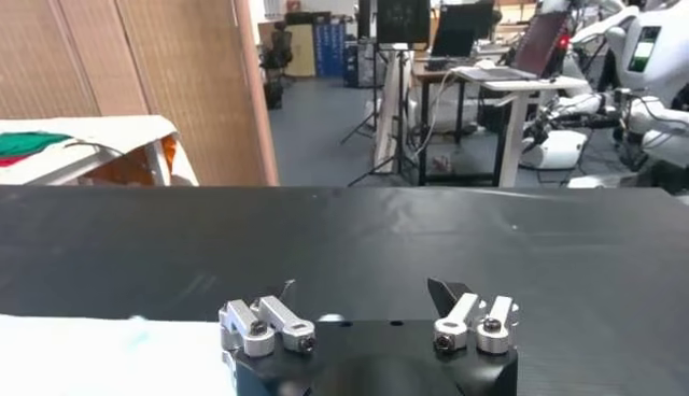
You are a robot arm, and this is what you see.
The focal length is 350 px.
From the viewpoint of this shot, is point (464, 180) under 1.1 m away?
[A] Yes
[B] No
[B] No

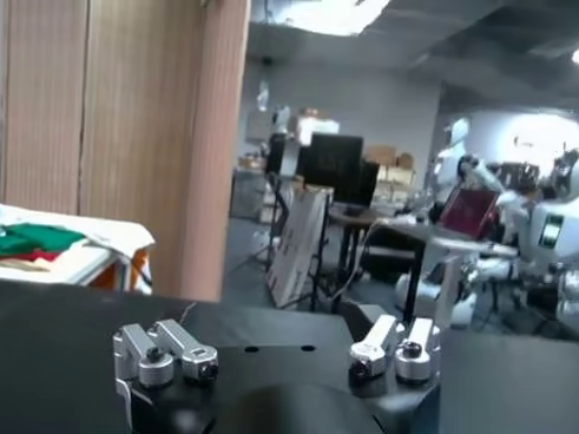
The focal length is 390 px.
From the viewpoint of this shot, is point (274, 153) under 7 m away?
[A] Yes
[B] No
[A] Yes

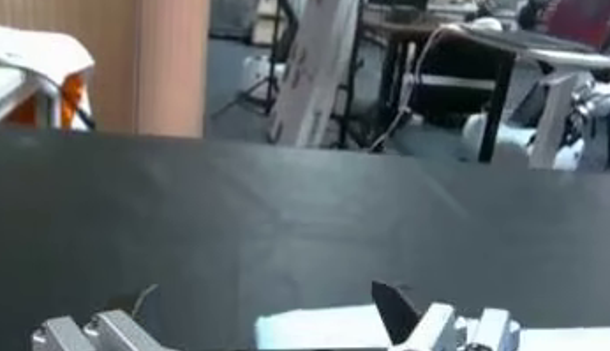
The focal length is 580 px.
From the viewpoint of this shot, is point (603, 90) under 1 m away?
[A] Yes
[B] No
[B] No

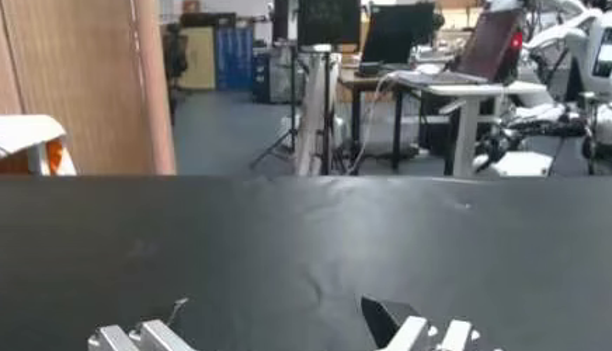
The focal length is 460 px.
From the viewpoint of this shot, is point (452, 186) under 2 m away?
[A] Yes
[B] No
[A] Yes

